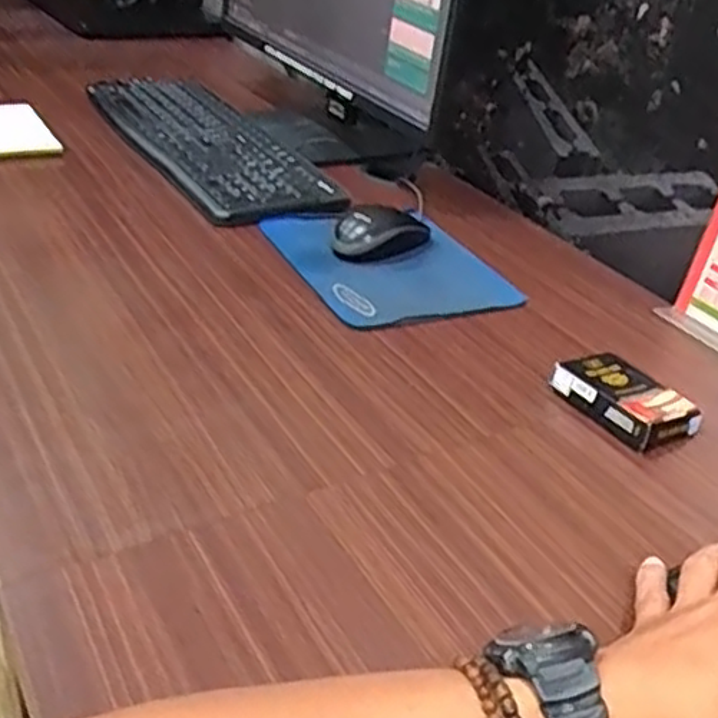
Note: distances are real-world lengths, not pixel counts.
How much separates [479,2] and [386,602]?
73.5cm

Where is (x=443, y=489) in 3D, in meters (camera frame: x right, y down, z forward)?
(0.052, 0.081, 0.531)

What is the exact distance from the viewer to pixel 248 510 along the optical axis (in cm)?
49.6

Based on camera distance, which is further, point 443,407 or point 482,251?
point 482,251

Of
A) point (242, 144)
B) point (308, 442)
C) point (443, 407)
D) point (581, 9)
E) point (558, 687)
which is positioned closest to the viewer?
point (558, 687)

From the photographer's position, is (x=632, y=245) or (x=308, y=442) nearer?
(x=308, y=442)

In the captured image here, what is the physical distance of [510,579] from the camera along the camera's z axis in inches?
18.86

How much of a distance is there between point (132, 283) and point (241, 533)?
1.037 ft

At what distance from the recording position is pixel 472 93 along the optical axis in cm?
102.1

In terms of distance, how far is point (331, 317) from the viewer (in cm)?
70.1

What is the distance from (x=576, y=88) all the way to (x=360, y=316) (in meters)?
0.382

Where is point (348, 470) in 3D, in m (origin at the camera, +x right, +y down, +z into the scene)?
(-0.006, 0.068, 0.523)

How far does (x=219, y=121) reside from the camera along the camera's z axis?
105.8cm

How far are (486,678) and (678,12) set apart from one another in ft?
2.154

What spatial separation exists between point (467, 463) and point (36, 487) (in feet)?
0.864

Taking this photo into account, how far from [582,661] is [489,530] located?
190mm

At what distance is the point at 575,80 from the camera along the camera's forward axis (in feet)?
2.893

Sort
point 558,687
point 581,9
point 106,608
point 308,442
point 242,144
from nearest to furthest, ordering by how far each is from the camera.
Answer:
point 558,687 → point 106,608 → point 308,442 → point 581,9 → point 242,144

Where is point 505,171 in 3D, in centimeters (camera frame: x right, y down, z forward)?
(17.2, -22.1, 100.4)

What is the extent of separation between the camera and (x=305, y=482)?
1.668ft

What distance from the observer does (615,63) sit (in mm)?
836

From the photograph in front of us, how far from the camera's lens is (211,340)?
65.5 centimetres

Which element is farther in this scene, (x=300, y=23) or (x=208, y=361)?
(x=300, y=23)
